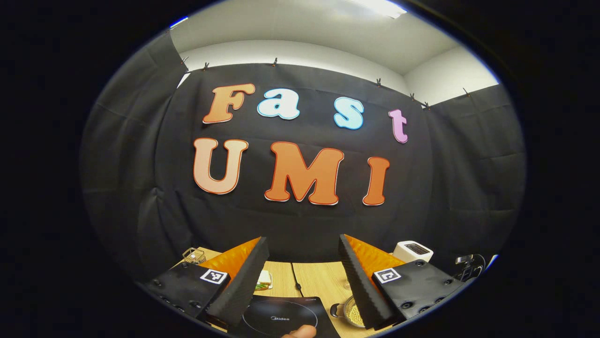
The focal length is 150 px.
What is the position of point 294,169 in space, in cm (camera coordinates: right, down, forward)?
(-2.1, -1.0, 69.0)

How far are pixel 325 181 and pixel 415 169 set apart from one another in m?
0.660

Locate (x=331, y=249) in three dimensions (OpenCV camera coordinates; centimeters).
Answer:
(16.5, 45.6, 66.6)

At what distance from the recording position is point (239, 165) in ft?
2.186

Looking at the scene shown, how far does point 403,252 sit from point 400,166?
0.560 meters

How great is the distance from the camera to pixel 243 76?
79.8cm

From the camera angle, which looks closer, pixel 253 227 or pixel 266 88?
pixel 253 227

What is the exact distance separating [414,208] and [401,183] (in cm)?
24.2

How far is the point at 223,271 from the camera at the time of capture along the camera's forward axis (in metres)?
0.072

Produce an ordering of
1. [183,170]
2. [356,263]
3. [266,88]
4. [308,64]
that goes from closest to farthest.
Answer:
[356,263] < [183,170] < [266,88] < [308,64]

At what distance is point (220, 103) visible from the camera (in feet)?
2.373

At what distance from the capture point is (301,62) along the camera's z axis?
1.448m

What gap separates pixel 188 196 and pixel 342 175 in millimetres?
827

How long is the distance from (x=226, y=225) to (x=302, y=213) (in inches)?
15.27

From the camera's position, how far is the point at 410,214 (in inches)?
29.04

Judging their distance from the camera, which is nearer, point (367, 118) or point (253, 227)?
point (253, 227)

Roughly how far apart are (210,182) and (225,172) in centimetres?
10.6

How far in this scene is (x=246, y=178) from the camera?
0.665m

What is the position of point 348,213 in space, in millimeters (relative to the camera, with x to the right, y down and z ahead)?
(243, 238, 691)

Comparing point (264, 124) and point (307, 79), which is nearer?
point (264, 124)

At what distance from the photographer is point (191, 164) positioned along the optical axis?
0.646m

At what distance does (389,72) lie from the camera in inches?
65.05

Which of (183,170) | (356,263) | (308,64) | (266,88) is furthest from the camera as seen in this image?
(308,64)
